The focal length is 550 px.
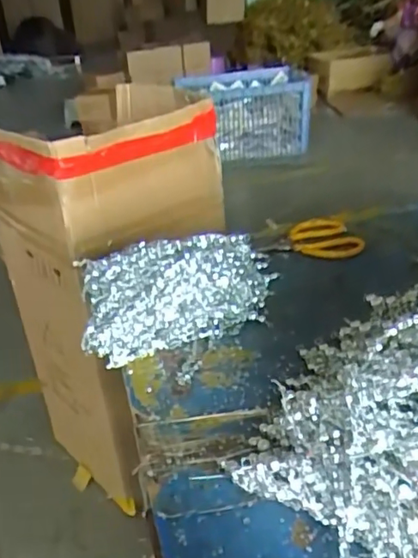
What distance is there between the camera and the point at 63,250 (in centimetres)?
99.4

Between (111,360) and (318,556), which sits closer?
(318,556)

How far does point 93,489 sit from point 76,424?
19.4 cm

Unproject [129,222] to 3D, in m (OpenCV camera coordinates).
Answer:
(-0.138, -0.094, 0.961)

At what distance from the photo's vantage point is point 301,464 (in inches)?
15.99

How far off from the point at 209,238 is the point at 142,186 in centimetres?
24.6

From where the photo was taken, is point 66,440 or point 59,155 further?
point 66,440

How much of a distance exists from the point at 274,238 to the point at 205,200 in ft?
0.809

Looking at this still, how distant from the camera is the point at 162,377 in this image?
566mm

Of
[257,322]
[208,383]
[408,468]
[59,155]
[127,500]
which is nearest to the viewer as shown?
[408,468]

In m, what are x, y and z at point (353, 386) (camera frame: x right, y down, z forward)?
(0.095, 0.072, 0.367)

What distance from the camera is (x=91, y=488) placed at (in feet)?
4.333

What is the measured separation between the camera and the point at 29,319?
1.214 meters

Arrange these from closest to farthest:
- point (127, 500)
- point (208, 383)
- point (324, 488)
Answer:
point (324, 488) < point (208, 383) < point (127, 500)

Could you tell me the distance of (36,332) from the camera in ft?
4.041

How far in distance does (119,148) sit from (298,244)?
32.2 cm

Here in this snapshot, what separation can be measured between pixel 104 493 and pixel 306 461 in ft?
3.292

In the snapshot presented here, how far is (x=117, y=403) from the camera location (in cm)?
113.0

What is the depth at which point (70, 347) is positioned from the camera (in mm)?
1110

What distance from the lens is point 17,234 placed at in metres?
1.122

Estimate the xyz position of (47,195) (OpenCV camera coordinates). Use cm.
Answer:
(-27.2, -13.8, 93.9)

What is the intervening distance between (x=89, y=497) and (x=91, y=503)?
19 mm

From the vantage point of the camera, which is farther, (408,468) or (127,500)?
(127,500)
